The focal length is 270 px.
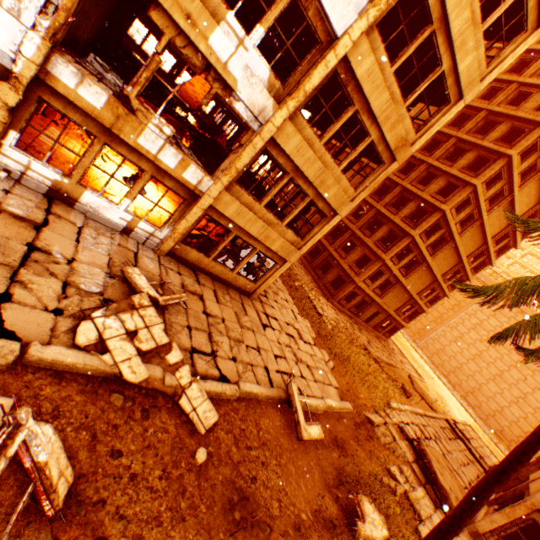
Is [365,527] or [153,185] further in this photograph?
[153,185]

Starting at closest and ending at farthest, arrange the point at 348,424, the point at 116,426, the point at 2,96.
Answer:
1. the point at 116,426
2. the point at 2,96
3. the point at 348,424

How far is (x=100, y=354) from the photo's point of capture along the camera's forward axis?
5.40m

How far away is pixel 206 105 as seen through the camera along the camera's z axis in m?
7.56

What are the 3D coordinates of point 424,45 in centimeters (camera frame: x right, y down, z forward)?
(572, -828, 998)

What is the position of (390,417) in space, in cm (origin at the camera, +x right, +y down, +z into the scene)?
(615, 753, 1380)

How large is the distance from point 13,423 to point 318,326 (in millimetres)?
16721

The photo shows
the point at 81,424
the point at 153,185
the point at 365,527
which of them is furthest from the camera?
the point at 153,185

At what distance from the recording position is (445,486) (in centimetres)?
1120

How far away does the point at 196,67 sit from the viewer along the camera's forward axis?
698cm

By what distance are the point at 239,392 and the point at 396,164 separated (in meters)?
10.4

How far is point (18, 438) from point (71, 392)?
208 cm

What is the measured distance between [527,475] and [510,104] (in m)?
30.3

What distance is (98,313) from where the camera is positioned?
591 cm

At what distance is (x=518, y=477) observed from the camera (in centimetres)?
1727

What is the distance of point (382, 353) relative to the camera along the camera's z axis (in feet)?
89.7

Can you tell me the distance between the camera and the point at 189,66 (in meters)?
6.96

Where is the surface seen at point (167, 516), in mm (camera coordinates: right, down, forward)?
(-1691, 4070, 4453)

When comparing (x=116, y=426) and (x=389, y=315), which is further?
(x=389, y=315)

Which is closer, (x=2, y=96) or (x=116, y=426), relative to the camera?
(x=116, y=426)

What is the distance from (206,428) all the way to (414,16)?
14.3 metres

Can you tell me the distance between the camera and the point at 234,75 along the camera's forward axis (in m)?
7.22

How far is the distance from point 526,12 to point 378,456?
656 inches
